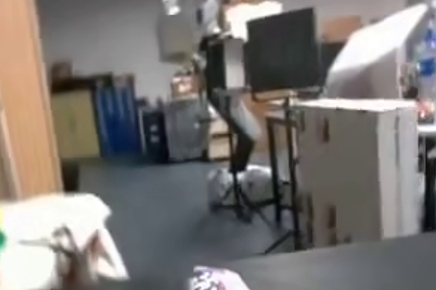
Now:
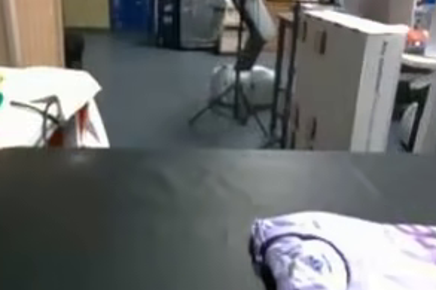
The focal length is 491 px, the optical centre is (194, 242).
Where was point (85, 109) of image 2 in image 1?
[96, 235]
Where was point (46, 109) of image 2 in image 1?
[59, 243]
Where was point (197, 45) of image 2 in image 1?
[186, 157]
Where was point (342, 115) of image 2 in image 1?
[365, 196]
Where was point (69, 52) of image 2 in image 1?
[66, 181]
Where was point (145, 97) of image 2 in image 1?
[146, 212]
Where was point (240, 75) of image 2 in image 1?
[237, 176]
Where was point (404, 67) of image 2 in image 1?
[419, 138]
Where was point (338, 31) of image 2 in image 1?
[342, 116]
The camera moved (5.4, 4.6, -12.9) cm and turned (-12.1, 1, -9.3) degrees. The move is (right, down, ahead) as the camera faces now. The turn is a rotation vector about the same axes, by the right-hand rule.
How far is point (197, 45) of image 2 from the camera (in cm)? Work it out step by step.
In image 1: (186, 157)
Lens distortion: small
Without the rotation = (186, 157) rotated by (12.1, -1, 9.3) degrees = (200, 44)
Parallax in x = 200 - 197 = 3 px, too small to triangulate
Estimated depth ≈ 614.0 cm
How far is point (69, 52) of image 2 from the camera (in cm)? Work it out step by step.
In image 1: (66, 181)
Lens distortion: small
Without the rotation = (66, 181) rotated by (12.1, -1, 9.3) degrees = (70, 49)
Parallax in y = 49 - 52 = -3 px, too small to triangulate
Estimated depth ≈ 477.1 cm
